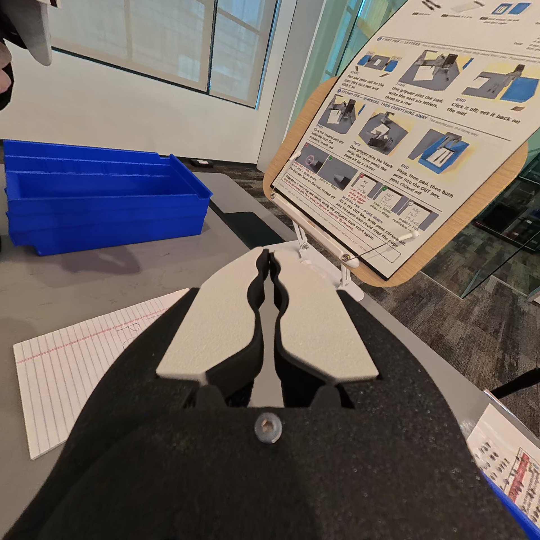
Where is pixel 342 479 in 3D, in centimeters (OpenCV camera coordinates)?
(1.3, 3.9, 4.2)

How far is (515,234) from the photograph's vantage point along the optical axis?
15.808 feet

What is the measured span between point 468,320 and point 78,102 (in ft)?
12.972

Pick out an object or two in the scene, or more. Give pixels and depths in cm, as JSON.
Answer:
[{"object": "grey table", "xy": [175, 271], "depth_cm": 40.6}, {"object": "lined notepad", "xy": [73, 365], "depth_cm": 25.2}, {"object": "blue bin", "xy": [102, 210], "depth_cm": 35.0}]

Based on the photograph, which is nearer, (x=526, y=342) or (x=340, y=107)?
(x=340, y=107)

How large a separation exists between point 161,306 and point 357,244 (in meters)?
0.308

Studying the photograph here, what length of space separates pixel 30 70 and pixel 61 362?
278.5cm

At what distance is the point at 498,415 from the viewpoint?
0.374m

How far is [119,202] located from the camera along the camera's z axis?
1.162ft

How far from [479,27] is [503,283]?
381.2cm

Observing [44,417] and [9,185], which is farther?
[9,185]

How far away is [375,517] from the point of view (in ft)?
0.124

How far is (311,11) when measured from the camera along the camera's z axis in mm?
2479

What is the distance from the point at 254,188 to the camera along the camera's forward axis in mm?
2917

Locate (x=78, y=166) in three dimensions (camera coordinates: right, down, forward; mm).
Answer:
(-386, -208, 455)

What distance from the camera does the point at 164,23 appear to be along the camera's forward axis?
2102 millimetres

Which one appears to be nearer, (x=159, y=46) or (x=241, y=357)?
(x=241, y=357)

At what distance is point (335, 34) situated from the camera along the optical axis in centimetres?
271.0
